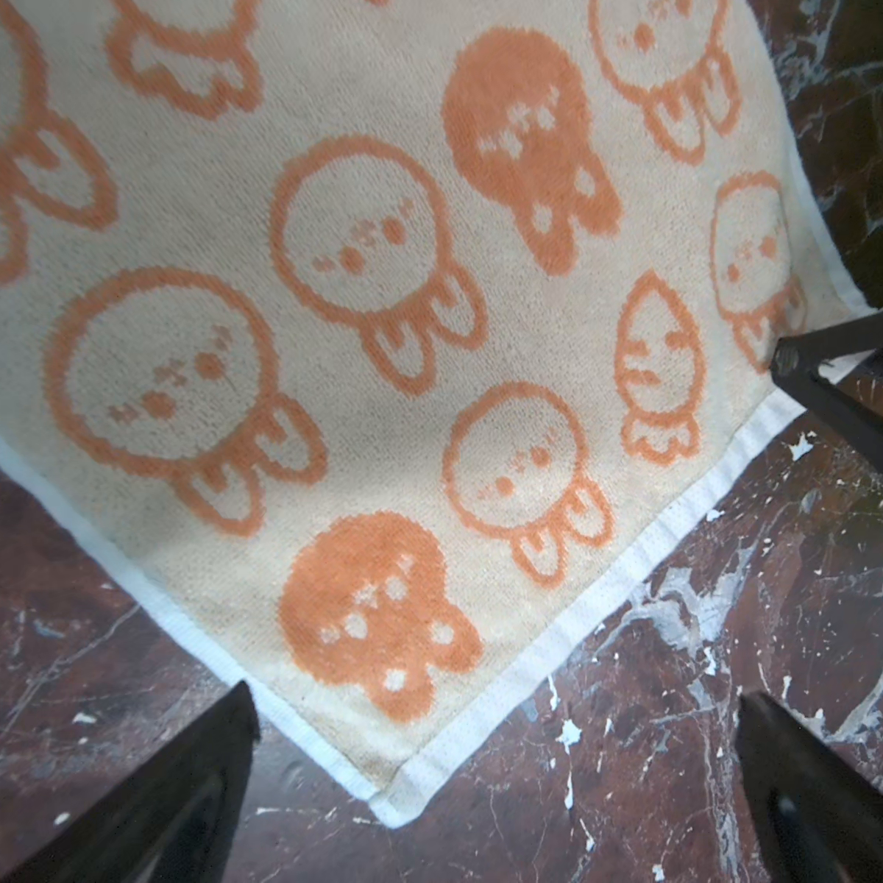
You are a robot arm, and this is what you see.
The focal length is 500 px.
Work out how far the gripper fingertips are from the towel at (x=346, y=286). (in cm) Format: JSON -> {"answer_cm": 11.0}
